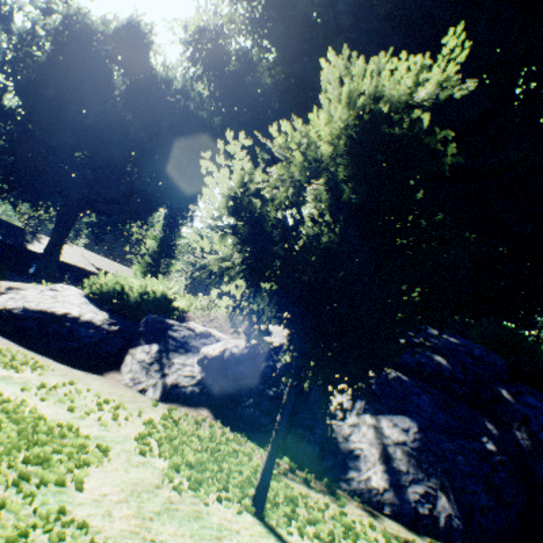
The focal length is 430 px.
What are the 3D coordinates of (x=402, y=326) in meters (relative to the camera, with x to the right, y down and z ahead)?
(1.26, 0.53, 4.59)

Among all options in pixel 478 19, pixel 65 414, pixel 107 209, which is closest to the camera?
pixel 65 414

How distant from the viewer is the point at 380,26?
24.1 meters

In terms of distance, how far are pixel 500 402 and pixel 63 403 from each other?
7.13 m

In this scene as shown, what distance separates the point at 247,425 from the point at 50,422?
3.67 m

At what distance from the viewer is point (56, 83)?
33.8m

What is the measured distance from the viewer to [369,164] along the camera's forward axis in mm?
4459

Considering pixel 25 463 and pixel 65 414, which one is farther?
pixel 65 414

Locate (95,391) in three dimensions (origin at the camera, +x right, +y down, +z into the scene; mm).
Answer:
(-2930, 1969, 6955)

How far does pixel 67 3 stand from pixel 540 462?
131 feet

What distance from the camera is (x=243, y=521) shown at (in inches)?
169

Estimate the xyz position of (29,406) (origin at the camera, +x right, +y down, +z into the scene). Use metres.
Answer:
(-2.99, 1.65, 5.07)

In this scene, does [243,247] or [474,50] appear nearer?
[243,247]

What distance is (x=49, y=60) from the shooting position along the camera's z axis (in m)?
32.3

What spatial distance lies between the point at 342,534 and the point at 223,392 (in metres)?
3.89

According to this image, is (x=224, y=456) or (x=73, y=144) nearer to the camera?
(x=224, y=456)

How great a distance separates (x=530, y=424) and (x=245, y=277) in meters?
5.74

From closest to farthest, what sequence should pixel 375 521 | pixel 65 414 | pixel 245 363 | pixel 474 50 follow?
pixel 65 414, pixel 375 521, pixel 245 363, pixel 474 50

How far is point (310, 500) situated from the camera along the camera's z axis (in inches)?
216

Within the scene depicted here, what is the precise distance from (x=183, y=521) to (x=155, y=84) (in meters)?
38.0

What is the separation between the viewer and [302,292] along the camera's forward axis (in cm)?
425

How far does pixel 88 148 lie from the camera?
39615 mm

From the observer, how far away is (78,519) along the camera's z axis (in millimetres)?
3205
